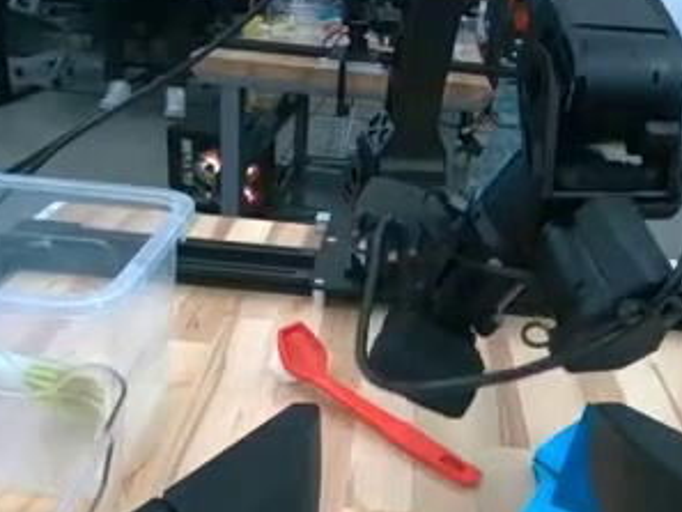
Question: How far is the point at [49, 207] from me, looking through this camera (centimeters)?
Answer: Roughly 55.5 cm.

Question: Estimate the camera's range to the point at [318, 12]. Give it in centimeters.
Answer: Estimated at 238.3 cm.

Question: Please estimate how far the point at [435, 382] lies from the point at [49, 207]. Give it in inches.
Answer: My estimate is 12.6 in.

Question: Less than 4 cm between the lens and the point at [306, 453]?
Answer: No.

